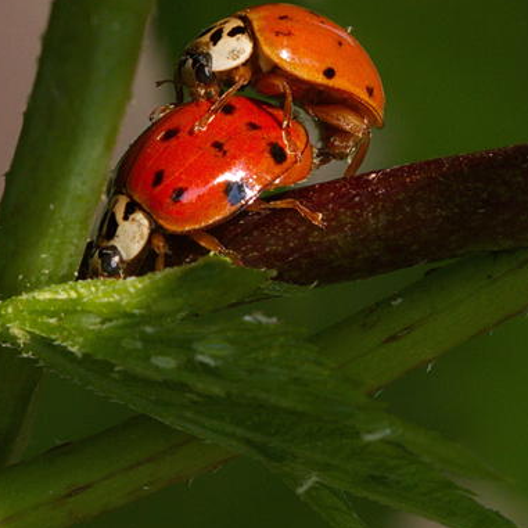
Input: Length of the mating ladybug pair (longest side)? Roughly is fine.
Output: 10 mm
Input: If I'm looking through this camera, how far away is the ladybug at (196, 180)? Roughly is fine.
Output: 45 mm
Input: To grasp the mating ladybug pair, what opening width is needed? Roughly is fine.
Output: 6 mm
